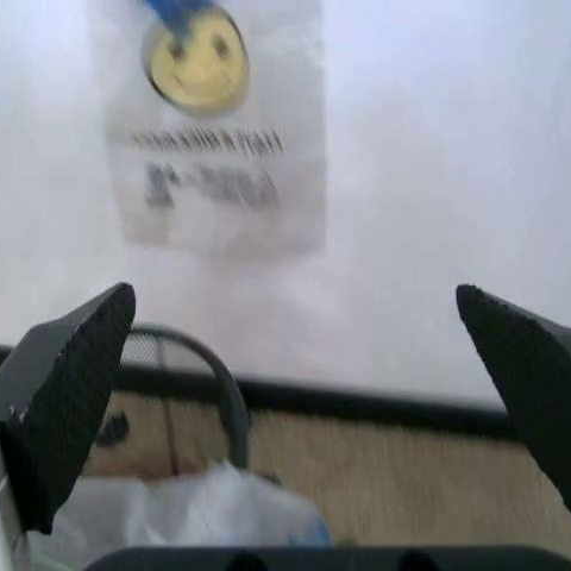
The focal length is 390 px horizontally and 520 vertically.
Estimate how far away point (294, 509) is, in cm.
22.8
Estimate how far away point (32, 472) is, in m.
0.073
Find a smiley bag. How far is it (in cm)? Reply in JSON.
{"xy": [214, 95], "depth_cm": 46.4}
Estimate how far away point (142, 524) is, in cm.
21.0
